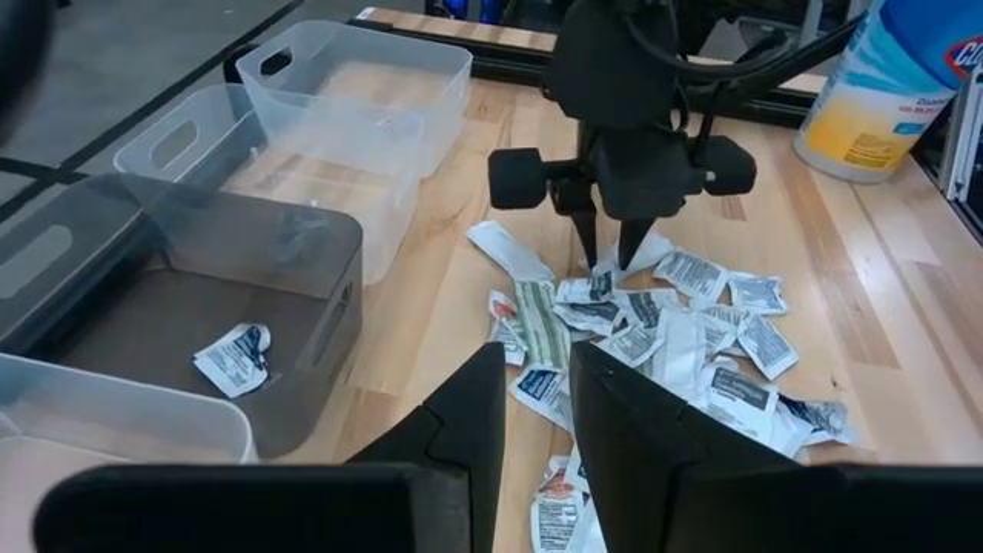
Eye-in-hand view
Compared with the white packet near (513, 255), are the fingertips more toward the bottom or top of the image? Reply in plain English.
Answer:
The fingertips are closer to the bottom edge than the white packet near (513, 255).
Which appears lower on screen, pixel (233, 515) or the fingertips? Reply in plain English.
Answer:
In the image, pixel (233, 515) appears lower than the fingertips.
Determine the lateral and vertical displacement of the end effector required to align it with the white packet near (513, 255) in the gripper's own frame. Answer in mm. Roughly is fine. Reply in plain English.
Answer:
The gripper should go 5 mm right and 69 mm down.
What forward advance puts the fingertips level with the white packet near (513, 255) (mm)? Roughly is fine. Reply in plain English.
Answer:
The white packet near (513, 255): 311 mm.
